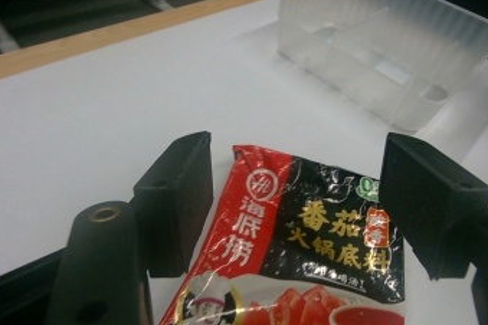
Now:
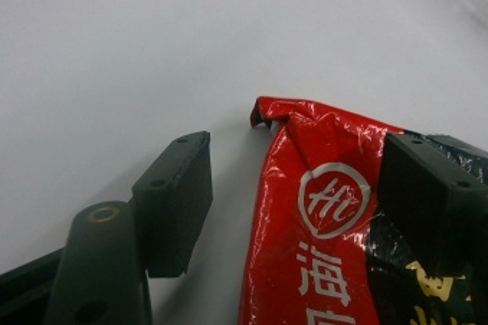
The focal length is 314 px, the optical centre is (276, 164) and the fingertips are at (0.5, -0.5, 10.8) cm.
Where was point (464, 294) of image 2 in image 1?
[328, 228]
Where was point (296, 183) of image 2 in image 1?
[245, 176]
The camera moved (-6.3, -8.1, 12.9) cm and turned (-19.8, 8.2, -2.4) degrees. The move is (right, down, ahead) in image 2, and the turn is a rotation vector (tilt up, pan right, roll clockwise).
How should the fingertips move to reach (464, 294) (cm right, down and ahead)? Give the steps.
Same point in image 1: (328, 228)
Lens distortion: small
Corrected for the turn = (328, 228) rotated by (19.8, -8.2, 2.4) degrees = (281, 119)
Shift in x = 281 - 464 = -183 px
Pixels from centre = 281 - 276 = 5 px
Depth = (focal length * move right - pixels from centre * move ahead) / shift = (314 * (-6.3) - 5 * 12.9) / (-183) = (-1978.2 - 64.5) / (-183) = -2042.7 / (-183) = 11.2 cm
Right of the camera = (x - centre x) * depth / focal length = (464 - 276) * 11.2 / 314 = 6.7 cm
Down from the camera = (y - centre y) * depth / focal length = (294 - 164) * 11.2 / 314 = 4.6 cm
From the fingertips = (right, down, depth) - fingertips = (6.7, 4.6, 11.2) - (0.5, -0.5, 10.8) = (6.2, 5.1, 0.4) cm
Is that point where the fingertips would close? no
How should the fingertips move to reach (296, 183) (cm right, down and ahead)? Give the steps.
Same point in image 1: (245, 176)
Lens distortion: small
Corrected for the turn = (245, 176) rotated by (19.8, -8.2, 2.4) degrees = (197, 61)
Shift in y = 61 - 183 = -122 px
Pixels from centre = 61 - 164 = -103 px
Depth = (focal length * move down - pixels from centre * move ahead) / shift = (314 * (-8.1) - (-103) * 12.9) / (-122) = (-2543.4 - (-1328.7)) / (-122) = -1214.7 / (-122) = 10.0 cm
Right of the camera = (x - centre x) * depth / focal length = (296 - 276) * 10.0 / 314 = 0.6 cm
Down from the camera = (y - centre y) * depth / focal length = (183 - 164) * 10.0 / 314 = 0.6 cm
From the fingertips = (right, down, depth) - fingertips = (0.6, 0.6, 10.0) - (0.5, -0.5, 10.8) = (0.1, 1.1, -0.8) cm
Is that point where the fingertips would close? yes
